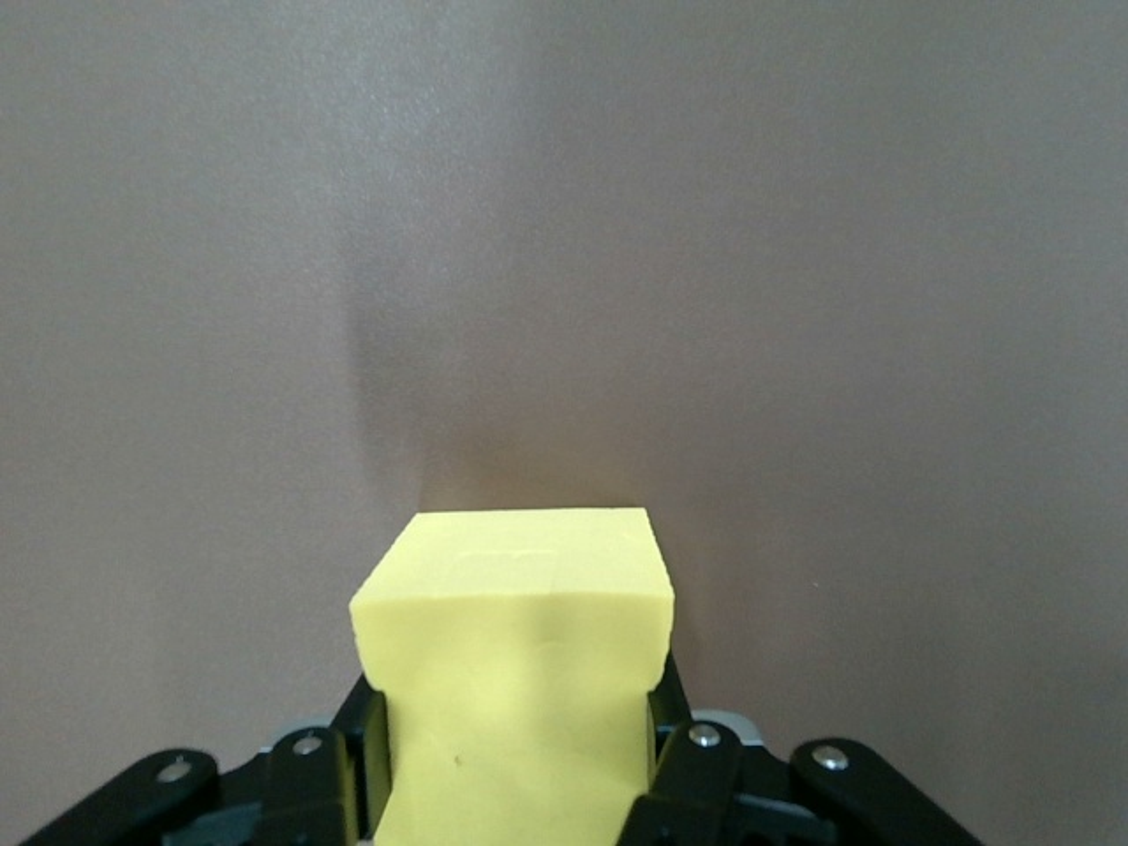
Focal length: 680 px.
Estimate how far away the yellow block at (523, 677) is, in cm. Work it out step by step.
Physical size ≈ 5.5 cm
Edge pixels: (367, 677), (658, 677)
Apparent size = 658 − 367 = 291 px
Depth = focal length × physical size / apparent size = 680 × 5.5 / 291 = 12.9 cm
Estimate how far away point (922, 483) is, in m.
0.19
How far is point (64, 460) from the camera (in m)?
0.18
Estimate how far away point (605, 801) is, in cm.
13.1
